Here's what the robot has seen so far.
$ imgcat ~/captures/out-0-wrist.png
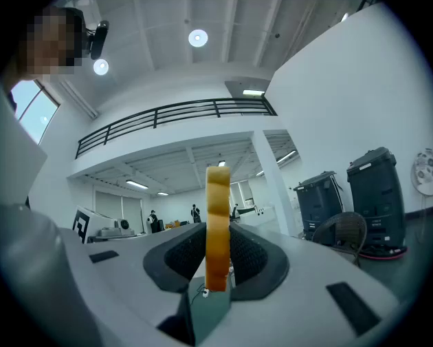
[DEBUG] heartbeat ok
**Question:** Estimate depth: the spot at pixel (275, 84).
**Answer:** 1.98 metres

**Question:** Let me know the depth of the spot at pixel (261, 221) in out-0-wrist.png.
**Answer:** 4.03 metres

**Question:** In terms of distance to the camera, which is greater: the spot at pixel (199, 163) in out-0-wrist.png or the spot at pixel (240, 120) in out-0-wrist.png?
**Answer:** the spot at pixel (199, 163) in out-0-wrist.png

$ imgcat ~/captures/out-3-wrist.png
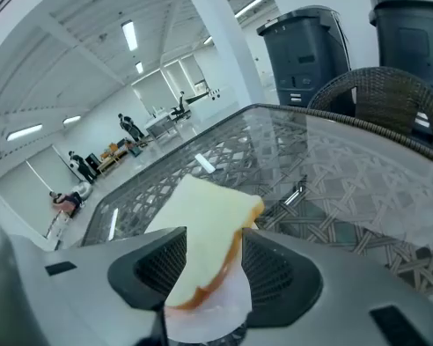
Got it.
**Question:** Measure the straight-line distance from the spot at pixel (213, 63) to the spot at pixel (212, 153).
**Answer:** 6.24 metres

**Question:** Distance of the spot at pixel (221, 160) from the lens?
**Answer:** 0.28 metres

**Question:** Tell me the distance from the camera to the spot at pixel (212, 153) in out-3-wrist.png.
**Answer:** 0.31 metres

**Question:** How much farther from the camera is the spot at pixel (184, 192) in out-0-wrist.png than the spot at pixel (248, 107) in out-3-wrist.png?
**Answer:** 5.88 metres

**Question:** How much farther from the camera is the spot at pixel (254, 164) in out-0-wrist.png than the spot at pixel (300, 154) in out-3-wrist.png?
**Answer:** 4.64 metres

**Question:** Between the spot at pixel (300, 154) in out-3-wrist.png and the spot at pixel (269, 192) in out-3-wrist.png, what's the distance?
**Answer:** 0.08 metres

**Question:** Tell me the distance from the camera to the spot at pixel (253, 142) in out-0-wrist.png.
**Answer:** 2.15 metres

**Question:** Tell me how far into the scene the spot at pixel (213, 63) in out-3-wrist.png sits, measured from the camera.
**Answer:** 4.57 metres

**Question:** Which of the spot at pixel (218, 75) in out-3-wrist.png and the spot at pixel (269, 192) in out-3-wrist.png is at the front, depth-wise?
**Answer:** the spot at pixel (269, 192) in out-3-wrist.png

